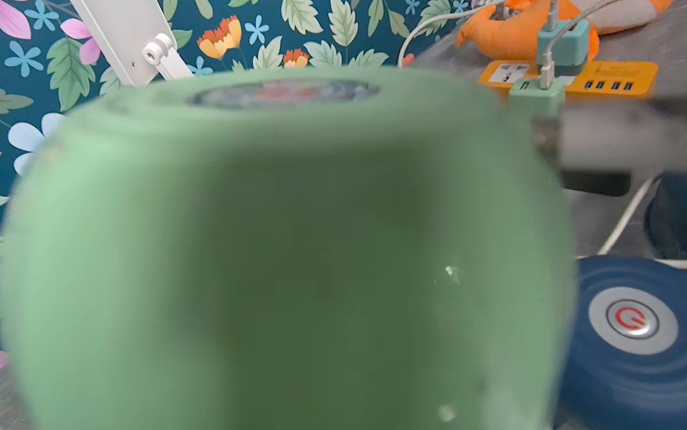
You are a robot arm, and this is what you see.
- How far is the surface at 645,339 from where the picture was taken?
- about 173 mm
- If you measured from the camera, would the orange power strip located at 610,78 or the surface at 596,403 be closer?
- the surface at 596,403
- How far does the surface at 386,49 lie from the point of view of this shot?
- about 609 mm
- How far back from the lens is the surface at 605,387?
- about 170 mm
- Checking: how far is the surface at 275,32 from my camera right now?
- about 510 mm
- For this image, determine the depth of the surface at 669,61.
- about 430 mm
